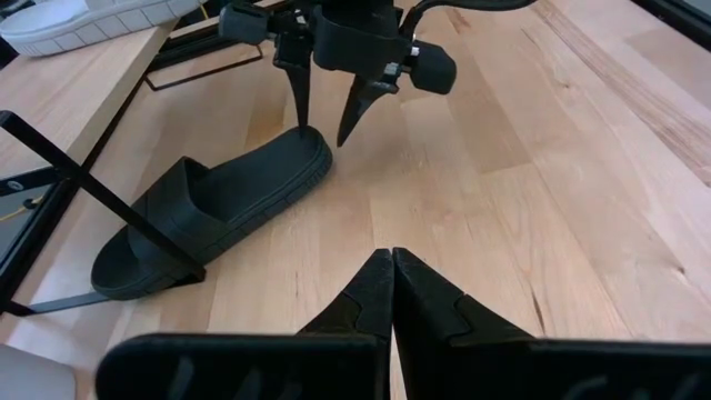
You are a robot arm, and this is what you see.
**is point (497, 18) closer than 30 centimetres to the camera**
no

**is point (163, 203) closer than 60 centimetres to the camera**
yes

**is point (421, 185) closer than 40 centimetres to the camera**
yes

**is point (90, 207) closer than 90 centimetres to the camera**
yes

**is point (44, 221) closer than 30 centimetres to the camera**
no

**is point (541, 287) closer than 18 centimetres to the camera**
no

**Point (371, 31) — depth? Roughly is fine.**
22 centimetres

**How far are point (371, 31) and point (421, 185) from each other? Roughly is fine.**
14 centimetres

